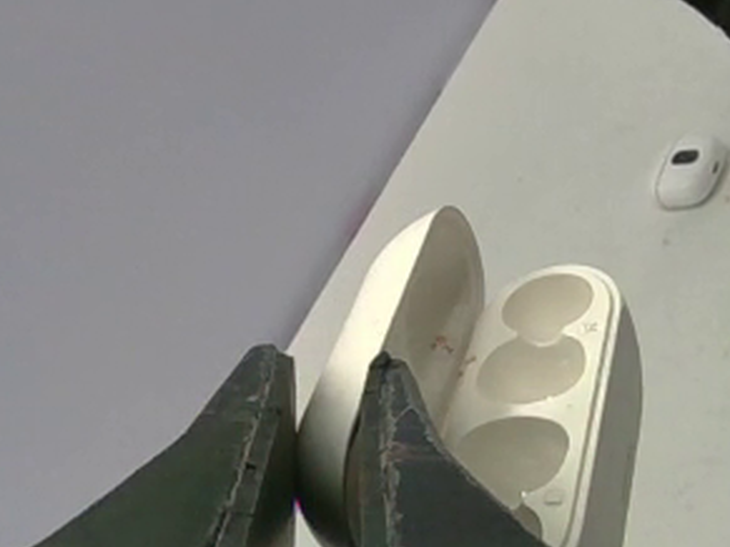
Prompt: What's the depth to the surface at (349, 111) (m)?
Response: 0.960

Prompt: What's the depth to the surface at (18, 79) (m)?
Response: 0.766

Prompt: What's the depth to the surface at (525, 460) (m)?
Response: 0.147

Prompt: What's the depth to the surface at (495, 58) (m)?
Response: 0.988

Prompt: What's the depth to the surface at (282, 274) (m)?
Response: 0.914

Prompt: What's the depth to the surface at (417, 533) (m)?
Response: 0.086

